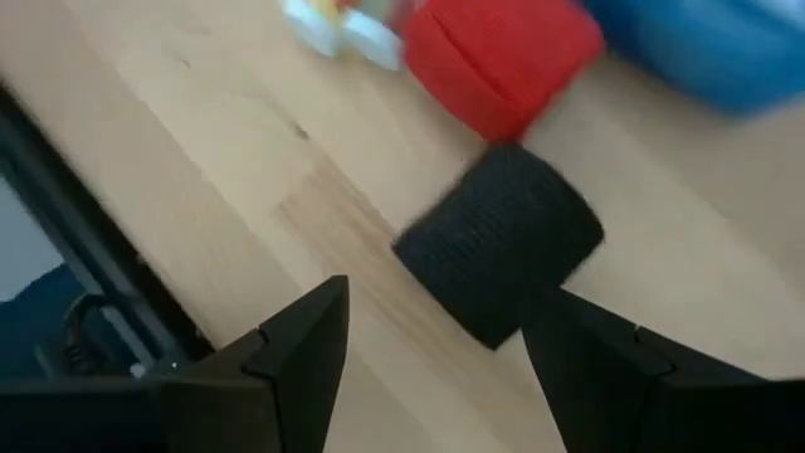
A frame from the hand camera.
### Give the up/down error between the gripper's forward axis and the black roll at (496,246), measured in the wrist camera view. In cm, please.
A correction of 0.6 cm up.

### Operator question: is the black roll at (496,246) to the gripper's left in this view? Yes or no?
no

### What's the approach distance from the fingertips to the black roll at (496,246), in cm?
Approx. 1.9 cm.

